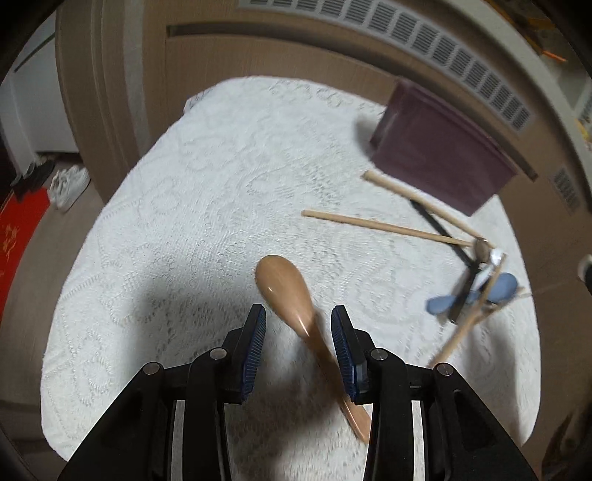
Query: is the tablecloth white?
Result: Yes, the tablecloth is white.
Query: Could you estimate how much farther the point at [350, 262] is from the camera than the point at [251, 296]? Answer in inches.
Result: My estimate is 1.2 inches.
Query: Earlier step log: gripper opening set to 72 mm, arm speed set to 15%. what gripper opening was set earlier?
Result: The gripper opening was set to 72 mm.
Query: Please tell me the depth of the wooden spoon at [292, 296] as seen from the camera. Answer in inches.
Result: The camera is 5.3 inches from the wooden spoon at [292, 296].
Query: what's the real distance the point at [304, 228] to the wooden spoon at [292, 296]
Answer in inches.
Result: Somewhere around 2.4 inches.
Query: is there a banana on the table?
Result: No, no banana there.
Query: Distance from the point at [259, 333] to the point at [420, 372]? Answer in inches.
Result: Approximately 2.9 inches.
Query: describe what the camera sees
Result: A black two-fingered gripper is over a table with a white lacy cloth, with a wooden spoon between its fingers, more utensils and sticks to the right, and a dark purple container at the back.
